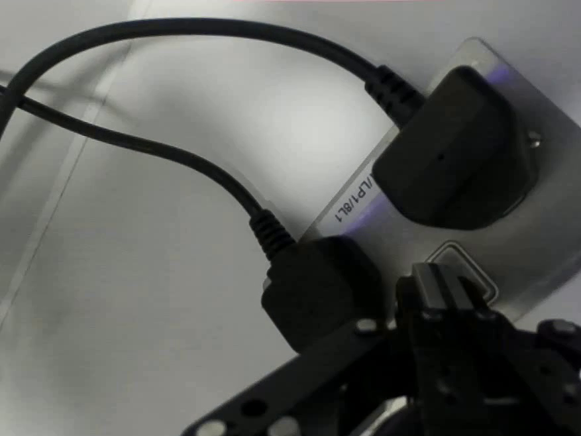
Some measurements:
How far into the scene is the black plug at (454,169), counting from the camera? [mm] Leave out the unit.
147
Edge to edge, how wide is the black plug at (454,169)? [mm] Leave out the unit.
48
